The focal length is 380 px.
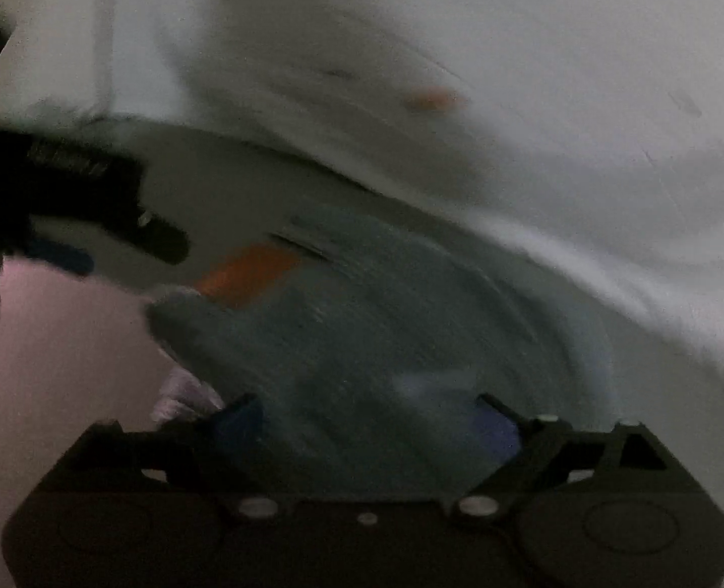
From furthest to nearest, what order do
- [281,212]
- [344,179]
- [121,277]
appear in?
[344,179] > [281,212] > [121,277]

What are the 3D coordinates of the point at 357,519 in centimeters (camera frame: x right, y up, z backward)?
(-0.1, -3.6, -5.2)

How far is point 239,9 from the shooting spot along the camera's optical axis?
1.271 ft

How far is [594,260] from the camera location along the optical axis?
0.41 m

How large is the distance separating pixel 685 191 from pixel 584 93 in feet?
0.56

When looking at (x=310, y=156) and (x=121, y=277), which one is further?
(x=310, y=156)

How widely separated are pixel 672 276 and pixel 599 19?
0.34 meters

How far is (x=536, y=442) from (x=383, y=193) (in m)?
0.42

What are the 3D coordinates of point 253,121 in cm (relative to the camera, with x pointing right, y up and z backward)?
(-15.9, 25.0, -48.7)

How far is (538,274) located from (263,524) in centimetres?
42.2

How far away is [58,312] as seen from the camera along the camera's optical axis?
20.2cm

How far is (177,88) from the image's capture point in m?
0.50

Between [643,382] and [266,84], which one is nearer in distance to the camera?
[643,382]

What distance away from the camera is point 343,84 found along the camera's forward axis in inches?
15.90

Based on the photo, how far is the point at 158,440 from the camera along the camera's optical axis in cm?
7.7

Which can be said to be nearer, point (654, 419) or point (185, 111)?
point (654, 419)

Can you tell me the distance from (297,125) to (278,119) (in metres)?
0.03

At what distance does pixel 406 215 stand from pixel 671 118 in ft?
1.09

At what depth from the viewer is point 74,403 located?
163 mm

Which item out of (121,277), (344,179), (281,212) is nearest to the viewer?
(121,277)

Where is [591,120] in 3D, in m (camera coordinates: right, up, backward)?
(0.242, 0.187, -0.312)

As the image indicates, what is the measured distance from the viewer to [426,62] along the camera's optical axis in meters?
0.35

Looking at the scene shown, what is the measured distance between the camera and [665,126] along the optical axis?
0.887 ft
